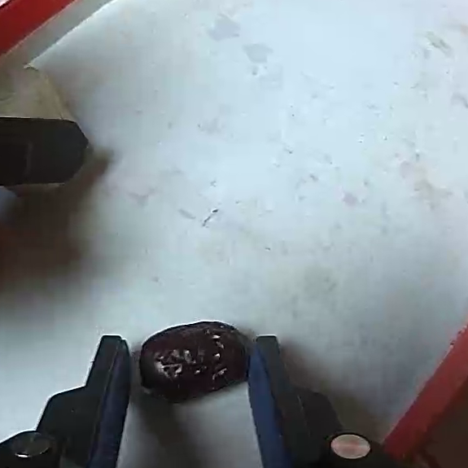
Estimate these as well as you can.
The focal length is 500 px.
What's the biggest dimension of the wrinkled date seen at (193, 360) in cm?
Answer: about 2.6 cm
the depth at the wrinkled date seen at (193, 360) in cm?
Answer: about 11.4 cm
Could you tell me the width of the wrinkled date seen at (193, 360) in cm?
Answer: about 1.7 cm
